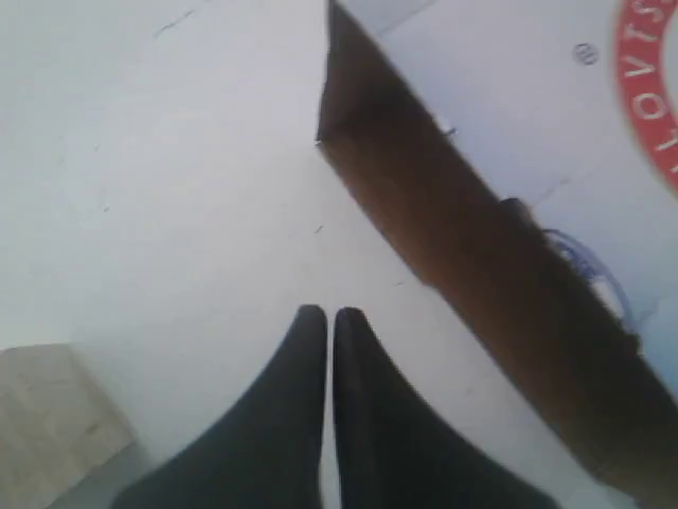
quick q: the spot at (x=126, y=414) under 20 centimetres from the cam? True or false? false
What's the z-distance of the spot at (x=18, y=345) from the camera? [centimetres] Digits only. 27.0
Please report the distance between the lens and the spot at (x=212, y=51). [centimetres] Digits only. 32.1
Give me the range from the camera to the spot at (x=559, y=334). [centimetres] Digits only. 29.0
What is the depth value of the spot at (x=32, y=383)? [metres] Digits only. 0.211
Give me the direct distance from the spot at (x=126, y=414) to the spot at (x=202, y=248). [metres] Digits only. 0.091
